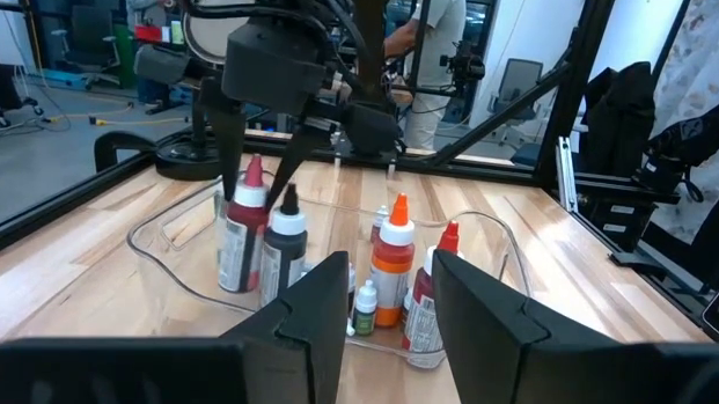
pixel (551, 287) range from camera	0.43 m
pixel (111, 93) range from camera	4.46 m
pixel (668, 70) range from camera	2.86 m
